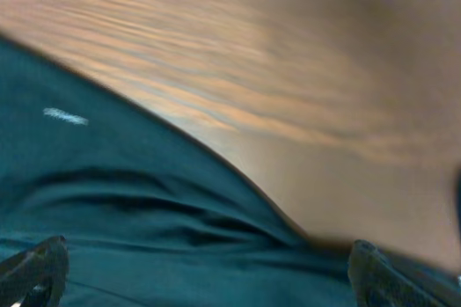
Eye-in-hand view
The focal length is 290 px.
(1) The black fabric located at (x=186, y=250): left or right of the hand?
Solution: Left for the black fabric located at (x=186, y=250).
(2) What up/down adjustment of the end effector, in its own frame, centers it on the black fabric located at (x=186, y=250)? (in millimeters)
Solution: It's 163 mm down in the gripper's frame.
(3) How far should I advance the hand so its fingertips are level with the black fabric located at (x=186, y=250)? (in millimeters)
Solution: About 182 mm along the axis.
